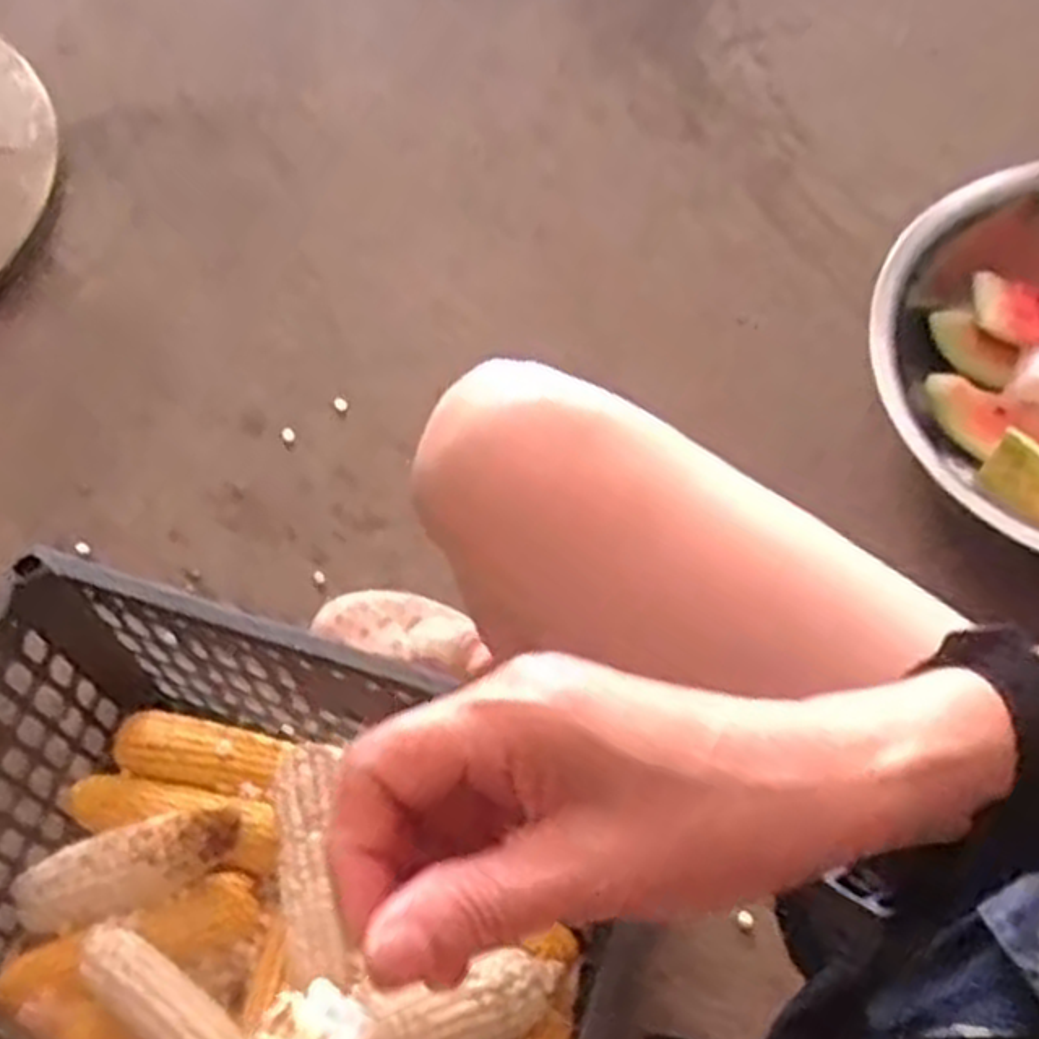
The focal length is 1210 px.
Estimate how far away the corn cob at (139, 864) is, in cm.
82.9
